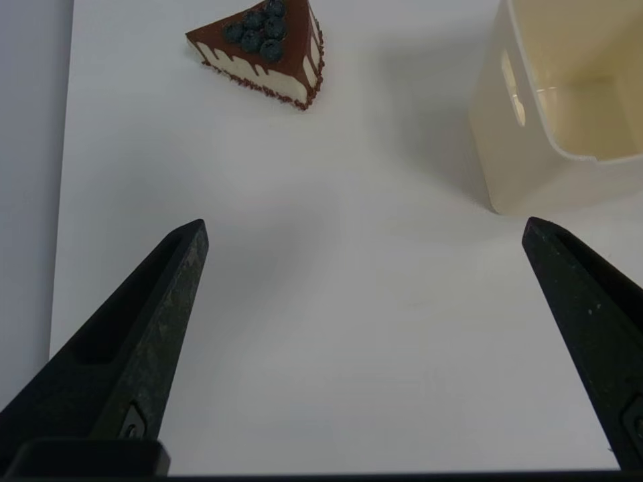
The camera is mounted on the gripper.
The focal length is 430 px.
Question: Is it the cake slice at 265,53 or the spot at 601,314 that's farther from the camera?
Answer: The cake slice at 265,53 sits farther back.

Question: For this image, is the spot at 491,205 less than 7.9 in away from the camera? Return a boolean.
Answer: False

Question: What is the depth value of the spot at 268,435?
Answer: It's roughly 29.4 cm from the lens.

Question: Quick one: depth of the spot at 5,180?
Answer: The camera is 31.6 cm from the spot at 5,180.

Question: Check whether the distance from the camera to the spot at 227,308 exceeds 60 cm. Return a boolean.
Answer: False

